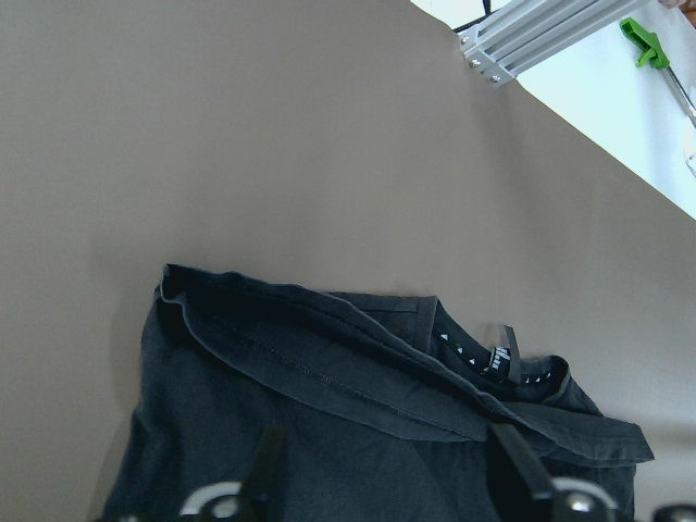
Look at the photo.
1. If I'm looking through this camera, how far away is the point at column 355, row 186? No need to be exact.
approx. 40cm
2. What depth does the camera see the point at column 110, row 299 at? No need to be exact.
approx. 27cm
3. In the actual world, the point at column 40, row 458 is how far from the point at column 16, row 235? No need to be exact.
approx. 11cm
